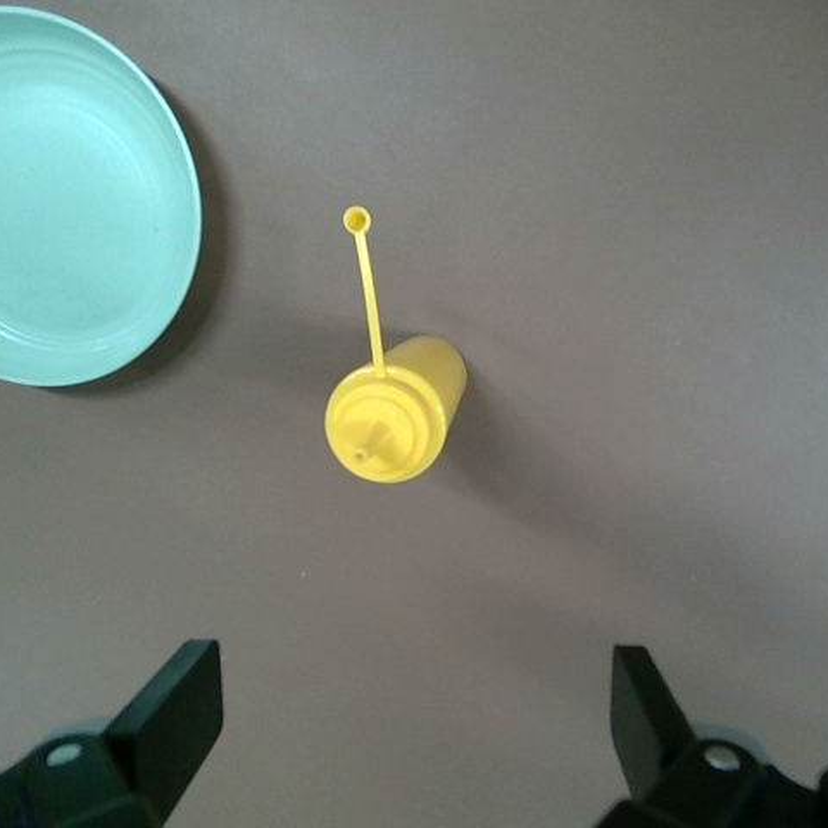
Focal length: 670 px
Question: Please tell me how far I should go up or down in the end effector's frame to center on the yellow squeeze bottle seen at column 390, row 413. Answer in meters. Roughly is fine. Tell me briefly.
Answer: The gripper should go 0.05 meters up.

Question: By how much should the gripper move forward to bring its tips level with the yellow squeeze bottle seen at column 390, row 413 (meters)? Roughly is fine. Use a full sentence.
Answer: Along the tool axis, the yellow squeeze bottle seen at column 390, row 413 sits beyond the tool tip by 0.09 meters.

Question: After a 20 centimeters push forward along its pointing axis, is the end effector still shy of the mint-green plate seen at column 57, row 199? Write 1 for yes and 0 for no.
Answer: 1

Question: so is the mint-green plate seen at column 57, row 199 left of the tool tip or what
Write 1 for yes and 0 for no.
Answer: 1

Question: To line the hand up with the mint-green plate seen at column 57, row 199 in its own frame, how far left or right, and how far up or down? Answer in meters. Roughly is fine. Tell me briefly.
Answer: Move 0.22 meters left and 0.16 meters up.

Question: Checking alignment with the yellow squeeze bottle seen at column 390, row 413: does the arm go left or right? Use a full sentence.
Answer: Measured against the claw, the yellow squeeze bottle seen at column 390, row 413 lies left.

